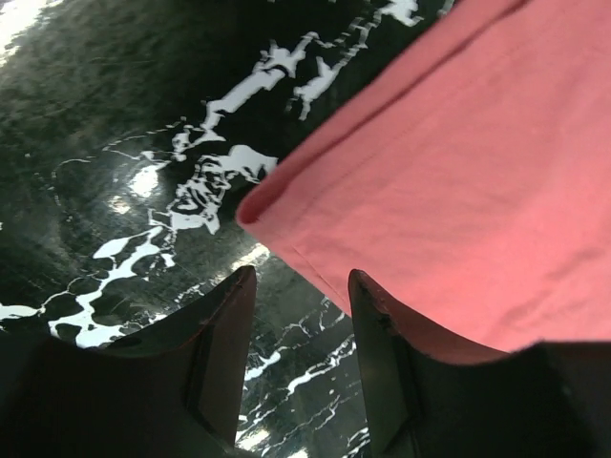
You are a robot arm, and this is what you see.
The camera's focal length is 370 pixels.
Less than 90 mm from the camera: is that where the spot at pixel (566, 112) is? No.
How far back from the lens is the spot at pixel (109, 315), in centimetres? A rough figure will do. 17 cm.
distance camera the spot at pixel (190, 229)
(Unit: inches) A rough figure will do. 6 in from the camera.
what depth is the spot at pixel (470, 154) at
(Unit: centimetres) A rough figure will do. The camera is 17 cm from the spot at pixel (470, 154).
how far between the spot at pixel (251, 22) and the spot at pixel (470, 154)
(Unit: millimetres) It comes to 110 mm.
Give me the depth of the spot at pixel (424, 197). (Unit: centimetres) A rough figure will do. Approximately 18 cm.
